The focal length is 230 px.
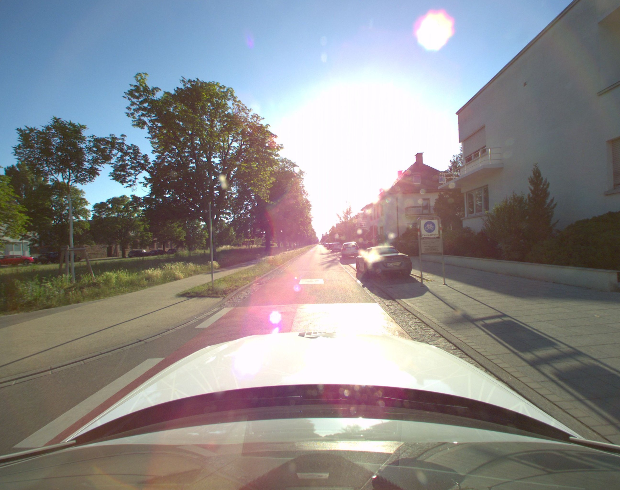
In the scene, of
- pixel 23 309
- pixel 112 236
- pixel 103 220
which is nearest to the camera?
pixel 23 309

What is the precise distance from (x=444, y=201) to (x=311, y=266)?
587 inches

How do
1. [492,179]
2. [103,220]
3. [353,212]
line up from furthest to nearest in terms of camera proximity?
[353,212] > [103,220] > [492,179]

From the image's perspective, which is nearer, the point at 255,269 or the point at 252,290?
the point at 252,290

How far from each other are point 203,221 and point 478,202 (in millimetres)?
19372

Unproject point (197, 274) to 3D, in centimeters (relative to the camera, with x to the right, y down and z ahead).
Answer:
(-625, 163, 1245)

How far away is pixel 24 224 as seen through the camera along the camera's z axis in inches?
918

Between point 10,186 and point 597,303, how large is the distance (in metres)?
41.6

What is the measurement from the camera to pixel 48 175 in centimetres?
757

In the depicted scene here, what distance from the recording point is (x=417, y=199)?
101 ft

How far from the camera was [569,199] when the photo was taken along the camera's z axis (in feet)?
28.8

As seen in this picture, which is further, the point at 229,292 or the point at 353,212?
the point at 353,212

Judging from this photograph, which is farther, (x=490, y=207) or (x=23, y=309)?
(x=490, y=207)

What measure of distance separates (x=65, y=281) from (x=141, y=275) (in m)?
2.66

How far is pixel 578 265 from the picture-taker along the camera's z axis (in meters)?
6.18

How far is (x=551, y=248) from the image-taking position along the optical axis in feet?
22.9

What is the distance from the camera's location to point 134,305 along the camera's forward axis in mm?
6125

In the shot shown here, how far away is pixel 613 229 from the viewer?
6226mm

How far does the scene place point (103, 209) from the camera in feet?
121

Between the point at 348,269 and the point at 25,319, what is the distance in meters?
11.9

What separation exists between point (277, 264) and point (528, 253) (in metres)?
13.6

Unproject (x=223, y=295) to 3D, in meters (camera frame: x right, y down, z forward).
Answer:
(-2.87, 1.61, 7.33)

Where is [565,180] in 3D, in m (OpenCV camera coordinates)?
(9.59, -2.37, 8.84)
